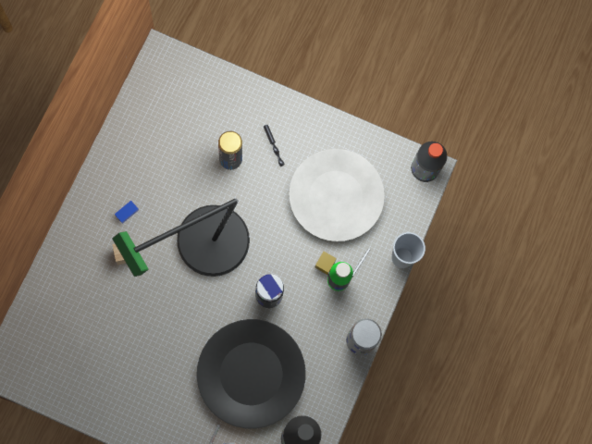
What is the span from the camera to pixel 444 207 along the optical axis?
3262mm

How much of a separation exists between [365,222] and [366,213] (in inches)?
0.95

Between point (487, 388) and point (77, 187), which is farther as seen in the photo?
point (487, 388)

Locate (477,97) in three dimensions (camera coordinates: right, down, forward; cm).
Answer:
(55.1, -37.7, 334.7)

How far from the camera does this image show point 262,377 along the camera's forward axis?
2.42 m

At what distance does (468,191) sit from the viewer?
3.28 metres

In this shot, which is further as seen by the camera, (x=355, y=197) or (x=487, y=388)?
(x=487, y=388)

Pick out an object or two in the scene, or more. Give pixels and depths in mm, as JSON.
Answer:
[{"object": "bottle", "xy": [339, 276], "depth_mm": 2366}, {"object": "can", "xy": [363, 337], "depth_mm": 2337}]

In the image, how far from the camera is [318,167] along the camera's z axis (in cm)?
253.5

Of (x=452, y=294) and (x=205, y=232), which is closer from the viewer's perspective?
(x=205, y=232)

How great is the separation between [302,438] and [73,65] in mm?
861

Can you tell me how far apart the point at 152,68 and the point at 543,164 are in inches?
51.62

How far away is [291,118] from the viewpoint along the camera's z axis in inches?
101.18

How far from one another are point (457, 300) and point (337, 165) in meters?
0.84

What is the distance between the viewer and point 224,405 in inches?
94.50

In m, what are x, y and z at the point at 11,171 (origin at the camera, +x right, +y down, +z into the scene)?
(-0.831, -0.147, 3.228)

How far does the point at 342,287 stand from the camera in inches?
95.83

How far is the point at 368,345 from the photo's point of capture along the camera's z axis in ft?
7.66
